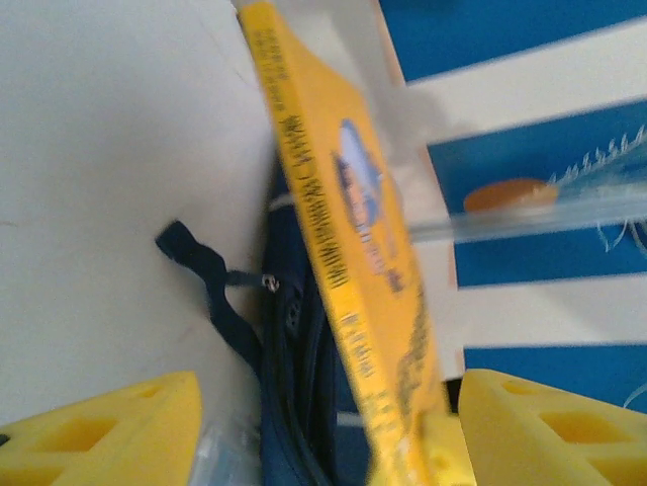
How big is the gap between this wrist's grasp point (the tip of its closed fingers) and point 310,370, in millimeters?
236

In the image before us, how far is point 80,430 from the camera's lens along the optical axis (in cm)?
7.2

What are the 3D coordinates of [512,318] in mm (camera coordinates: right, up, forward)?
(336, -136, 706)

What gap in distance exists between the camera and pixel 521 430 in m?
0.066

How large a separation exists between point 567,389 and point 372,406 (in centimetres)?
64.8

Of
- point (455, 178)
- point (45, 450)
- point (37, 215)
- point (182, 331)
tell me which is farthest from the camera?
point (455, 178)

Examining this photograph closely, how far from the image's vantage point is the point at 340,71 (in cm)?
45.9

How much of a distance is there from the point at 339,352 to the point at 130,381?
0.173 meters

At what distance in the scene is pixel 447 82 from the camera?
470mm

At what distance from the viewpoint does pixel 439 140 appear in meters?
0.570

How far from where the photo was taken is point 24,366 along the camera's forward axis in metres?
0.170

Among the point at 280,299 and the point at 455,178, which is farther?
the point at 455,178

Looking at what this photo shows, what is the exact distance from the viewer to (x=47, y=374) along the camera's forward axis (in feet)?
0.584

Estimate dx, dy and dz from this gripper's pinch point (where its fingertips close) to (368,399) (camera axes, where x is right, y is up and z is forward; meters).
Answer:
(0.014, -0.022, 0.049)

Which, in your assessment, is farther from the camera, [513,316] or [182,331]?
[513,316]

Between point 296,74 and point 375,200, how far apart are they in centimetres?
8.6

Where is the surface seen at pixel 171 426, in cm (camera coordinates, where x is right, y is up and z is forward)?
(-3.0, -3.7, 7.9)

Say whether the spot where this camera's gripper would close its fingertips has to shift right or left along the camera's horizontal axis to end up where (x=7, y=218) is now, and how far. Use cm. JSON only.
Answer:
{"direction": "left", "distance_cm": 14.0}

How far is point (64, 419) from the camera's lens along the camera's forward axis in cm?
7.0

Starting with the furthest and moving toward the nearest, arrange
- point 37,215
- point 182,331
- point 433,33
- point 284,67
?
point 433,33 → point 182,331 → point 37,215 → point 284,67

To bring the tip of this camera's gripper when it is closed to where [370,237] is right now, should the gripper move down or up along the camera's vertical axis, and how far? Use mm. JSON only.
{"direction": "up", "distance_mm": 37}

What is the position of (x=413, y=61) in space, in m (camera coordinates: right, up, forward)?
(0.101, 0.203, 0.444)

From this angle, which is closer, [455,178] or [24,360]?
[24,360]

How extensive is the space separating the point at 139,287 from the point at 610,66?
0.522m

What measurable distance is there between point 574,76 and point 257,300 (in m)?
0.435

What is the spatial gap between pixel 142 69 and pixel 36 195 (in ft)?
0.381

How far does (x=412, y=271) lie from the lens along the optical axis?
24.2 centimetres
